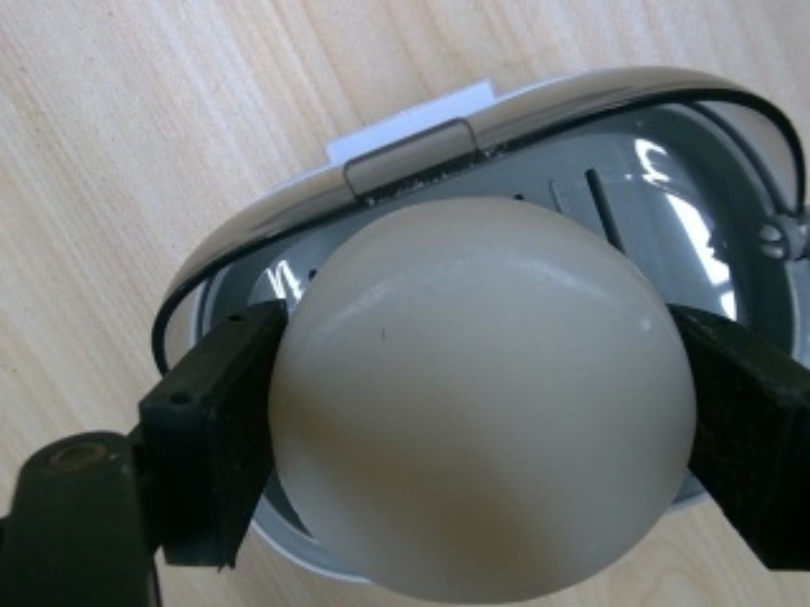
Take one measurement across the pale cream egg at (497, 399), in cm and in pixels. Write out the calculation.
Physical size: about 6.3 cm
Edges: (272, 399), (694, 399)
Size in pixels = 694 - 272 = 422 px
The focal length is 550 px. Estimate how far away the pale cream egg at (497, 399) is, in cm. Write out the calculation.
Depth = focal length * physical size / size in pixels = 550 * 6.3 / 422 = 8.2 cm
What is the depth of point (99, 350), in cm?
16.5
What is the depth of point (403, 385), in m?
0.076
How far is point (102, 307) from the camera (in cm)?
16.2
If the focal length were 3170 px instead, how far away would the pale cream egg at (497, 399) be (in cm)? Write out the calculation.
Depth = focal length * physical size / size in pixels = 3170 * 6.3 / 422 = 47.3 cm
